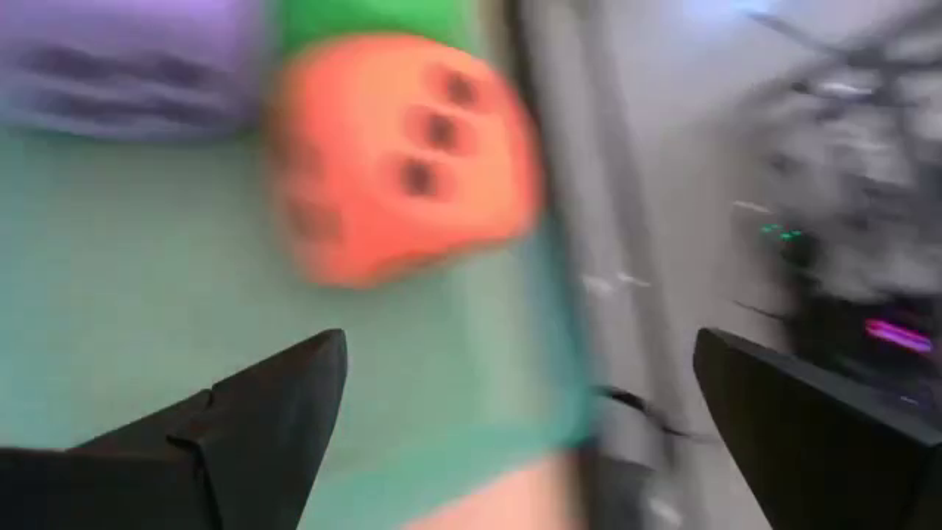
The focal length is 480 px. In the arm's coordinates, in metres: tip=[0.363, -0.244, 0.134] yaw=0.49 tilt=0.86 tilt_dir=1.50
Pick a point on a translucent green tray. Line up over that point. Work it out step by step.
Translucent green tray: pixel (155, 292)
Where the gripper would land: (347, 392)
Offset right in the picture ≈ -0.080 m
Offset up in the picture ≈ 0.033 m
Picture right, in the arm's axes = (cos(yaw), sin(yaw)) = (cos(0.49), sin(0.49)) = (0.882, 0.471)
Picture up, in the arm's axes = (-sin(yaw), cos(yaw)) = (-0.471, 0.882)
Move = offset right × picture right + offset up × picture up = -0.080 × (0.882, 0.471) + 0.033 × (-0.471, 0.882) = (-0.086, -0.009) m
Goal = tip + move = (0.363, -0.244) + (-0.086, -0.009) = (0.277, -0.253) m
Distance to move = √((-0.086)² + (-0.009)²) = 0.086 m
Lined up to begin with (within 0.02 m)? 0.086 ≥ 0.02, so no
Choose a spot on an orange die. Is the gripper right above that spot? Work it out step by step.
Orange die: pixel (406, 184)
Where the gripper would land: (347, 392)
Offset right in the picture ≈ -0.013 m, after correcting for the viewing angle (in raw pixels, the point is right of the landing spot)
Offset up in the picture ≈ 0.058 m
Picture right, in the arm's axes = (cos(yaw), sin(yaw)) = (cos(0.49), sin(0.49)) = (0.882, 0.471)
Picture up, in the arm's axes = (-sin(yaw), cos(yaw)) = (-0.471, 0.882)
Move = offset right × picture right + offset up × picture up = -0.013 × (0.882, 0.471) + 0.058 × (-0.471, 0.882) = (-0.039, 0.045) m
Goal = tip + move = (0.363, -0.244) + (-0.039, 0.045) = (0.324, -0.199) m
Distance to move = √((-0.039)² + 0.045²) = 0.060 m
Lined up (within 0.02 m)? 0.060 ≥ 0.02, so no
